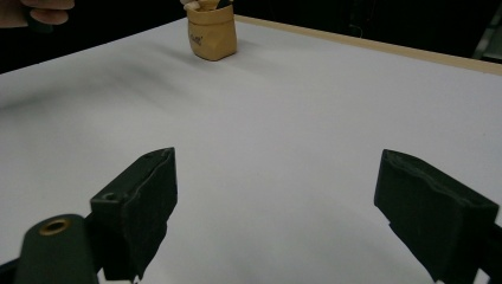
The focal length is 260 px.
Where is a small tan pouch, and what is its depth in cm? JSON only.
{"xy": [211, 23], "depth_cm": 38.7}
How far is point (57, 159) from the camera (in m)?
0.272
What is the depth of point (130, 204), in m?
0.064
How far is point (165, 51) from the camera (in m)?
0.481
